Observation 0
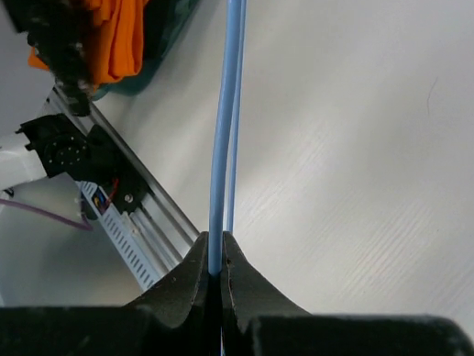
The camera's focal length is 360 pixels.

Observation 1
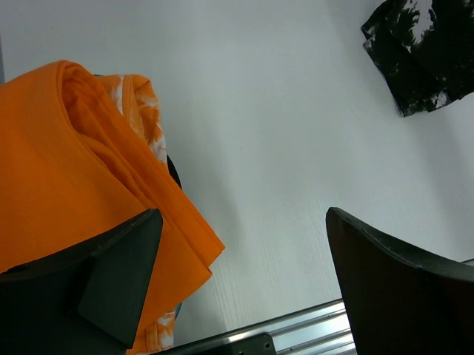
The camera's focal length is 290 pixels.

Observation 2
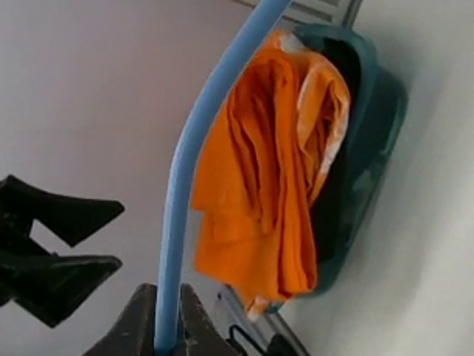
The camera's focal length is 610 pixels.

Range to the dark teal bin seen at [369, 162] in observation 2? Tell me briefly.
Looks like 73 centimeters.

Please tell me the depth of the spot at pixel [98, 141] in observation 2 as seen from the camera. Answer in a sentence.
It's about 88 centimeters away.

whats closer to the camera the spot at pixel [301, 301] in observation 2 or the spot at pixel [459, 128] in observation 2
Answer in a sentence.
That's the spot at pixel [459, 128] in observation 2.

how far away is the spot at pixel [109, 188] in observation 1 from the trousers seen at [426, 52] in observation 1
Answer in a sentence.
That's roughly 54 centimeters.

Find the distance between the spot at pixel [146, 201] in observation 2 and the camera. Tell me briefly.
94 centimeters.

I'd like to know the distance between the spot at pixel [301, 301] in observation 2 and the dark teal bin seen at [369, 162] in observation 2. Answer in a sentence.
I'd say 23 centimeters.

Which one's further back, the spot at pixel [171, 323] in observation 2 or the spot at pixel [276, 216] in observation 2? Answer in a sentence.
The spot at pixel [276, 216] in observation 2 is deeper.

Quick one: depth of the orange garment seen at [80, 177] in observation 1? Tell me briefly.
Looks like 27 centimeters.

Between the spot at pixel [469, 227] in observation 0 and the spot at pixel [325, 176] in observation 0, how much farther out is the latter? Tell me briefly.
About 8 centimeters further away.

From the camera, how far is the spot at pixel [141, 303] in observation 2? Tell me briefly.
12 centimeters from the camera.

